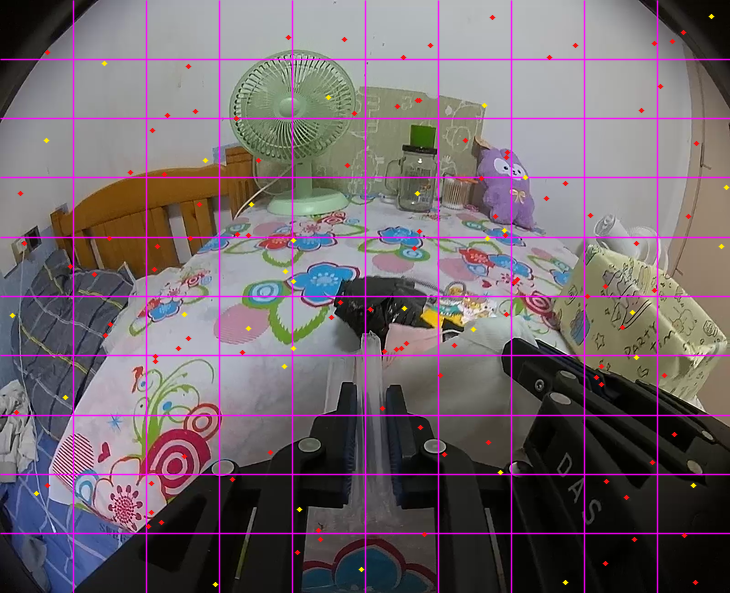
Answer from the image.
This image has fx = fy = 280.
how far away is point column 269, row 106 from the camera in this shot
333 mm.
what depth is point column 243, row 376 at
196 mm.
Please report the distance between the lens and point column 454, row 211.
578 mm.
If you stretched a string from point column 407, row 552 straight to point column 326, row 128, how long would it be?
524 mm.
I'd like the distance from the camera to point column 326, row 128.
385 mm.
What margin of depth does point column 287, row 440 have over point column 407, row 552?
52 mm.
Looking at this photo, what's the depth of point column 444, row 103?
507 mm.
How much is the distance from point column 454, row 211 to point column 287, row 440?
580 mm.
